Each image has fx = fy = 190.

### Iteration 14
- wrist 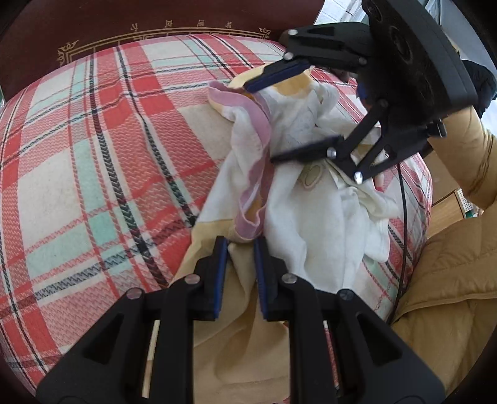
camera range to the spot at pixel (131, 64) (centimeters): 19
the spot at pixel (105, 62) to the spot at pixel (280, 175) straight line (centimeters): 31

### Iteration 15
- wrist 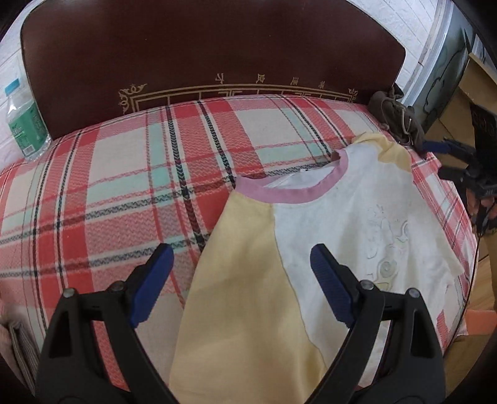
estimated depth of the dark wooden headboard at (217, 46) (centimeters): 22
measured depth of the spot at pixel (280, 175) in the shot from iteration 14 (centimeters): 14
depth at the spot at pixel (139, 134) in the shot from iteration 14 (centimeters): 15
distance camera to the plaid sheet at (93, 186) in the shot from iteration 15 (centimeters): 16
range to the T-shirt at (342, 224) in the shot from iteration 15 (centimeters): 18
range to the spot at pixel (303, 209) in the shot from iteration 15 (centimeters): 17
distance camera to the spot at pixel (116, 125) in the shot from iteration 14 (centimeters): 15
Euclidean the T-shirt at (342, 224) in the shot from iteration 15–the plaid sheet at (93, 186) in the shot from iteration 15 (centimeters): 27
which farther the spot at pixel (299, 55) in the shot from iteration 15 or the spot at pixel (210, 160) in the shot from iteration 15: spot at pixel (299, 55) in the shot from iteration 15
